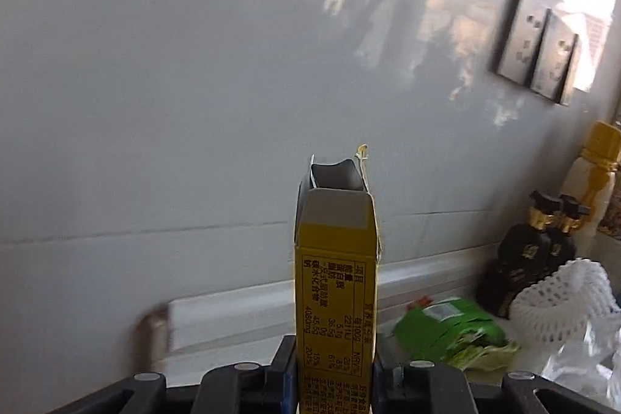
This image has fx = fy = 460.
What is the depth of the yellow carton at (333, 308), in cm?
12.1
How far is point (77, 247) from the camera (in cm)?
22.9
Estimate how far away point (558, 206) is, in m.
0.462
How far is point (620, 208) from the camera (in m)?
0.559
